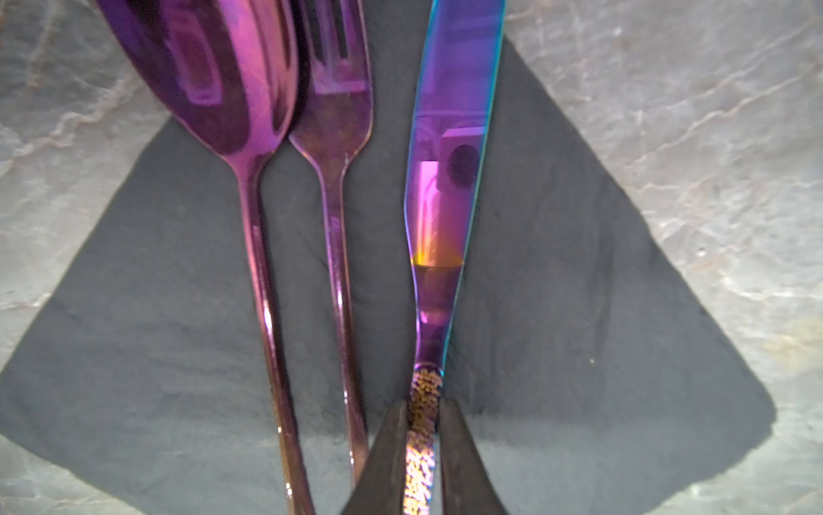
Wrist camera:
Prompt: Looking at the image, is the paper napkin seen at <579, 312> situated on the gripper's left or right? Return JSON.
Response: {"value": "right"}

Prompt: By how much, and which way, is the knife seen at <449, 178> off to the side of the gripper (inches)? Return JSON. Positive means right.
Response: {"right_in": 0.4}

Prompt: How far above or below the gripper's pointing line does the paper napkin seen at <579, 312> sit in the in-hand camera (inches)? Return JSON. Use signs: + is down.
Response: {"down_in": -1.3}

Prompt: How far must I push the gripper forward so the fingertips line up with the paper napkin seen at <579, 312> (inches)? Return JSON.
Response: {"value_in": 0.4}

Prompt: In the wrist camera, up or down from the end effector centerline, how far is the knife seen at <449, 178> (inches)? Return JSON. Positive means down.
Response: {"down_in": -2.8}

